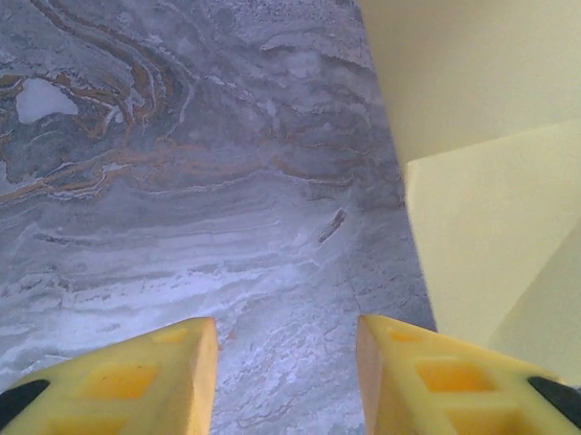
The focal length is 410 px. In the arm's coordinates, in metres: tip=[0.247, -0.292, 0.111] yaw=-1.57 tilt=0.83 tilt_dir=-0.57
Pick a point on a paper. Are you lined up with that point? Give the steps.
Paper: at (484, 90)
Going straight down, the gripper lands at: (170, 310)
Error right in the picture ≈ 0.090 m
Error up in the picture ≈ 0.084 m
Picture right, in the arm's axes = (cos(yaw), sin(yaw)) = (cos(-1.57), sin(-1.57)) = (0.001, -1.000)
Picture up, in the arm's axes = (-sin(yaw), cos(yaw)) = (1.000, 0.001)
Move = error right · picture right + error up · picture up = 0.090 · (0.001, -1.000) + 0.084 · (1.000, 0.001) = (0.084, -0.090) m
New position = tip + move = (0.247, -0.292) + (0.084, -0.090) = (0.331, -0.382) m
Length of the move = √(0.084² + (-0.090)²) = 0.123 m
Lined up (within 0.02 m)? 0.123 ≥ 0.02, so no
